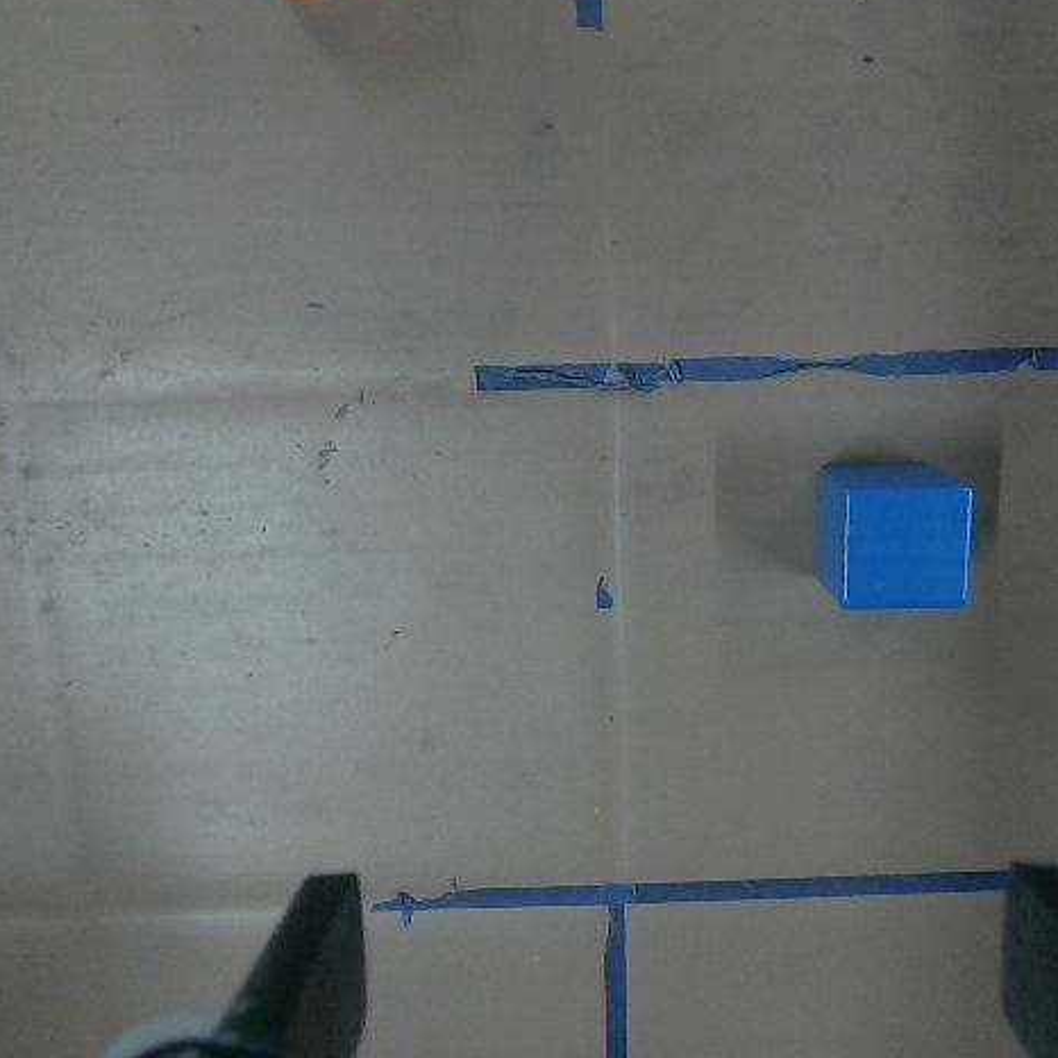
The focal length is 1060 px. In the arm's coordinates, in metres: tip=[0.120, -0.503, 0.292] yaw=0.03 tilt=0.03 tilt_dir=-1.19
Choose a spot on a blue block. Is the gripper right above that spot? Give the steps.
Blue block: pixel (895, 523)
Going straight down, the gripper lands at: (622, 552)
Gap right in the picture ≈ 0.103 m
Gap up in the picture ≈ 0.019 m
Picture right, in the arm's axes = (cos(yaw), sin(yaw)) = (cos(0.03), sin(0.03)) = (1.000, 0.030)
Picture up, in the arm's axes = (-sin(yaw), cos(yaw)) = (-0.030, 1.000)
Move = gap right × picture right + gap up × picture up = 0.103 × (1.000, 0.030) + 0.019 × (-0.030, 1.000) = (0.102, 0.022) m
New position = tip + move = (0.120, -0.503) + (0.102, 0.022) = (0.222, -0.481) m
Distance to move = √(0.102² + 0.022²) = 0.104 m
Lined up (within 0.02 m)? 0.104 ≥ 0.02, so no
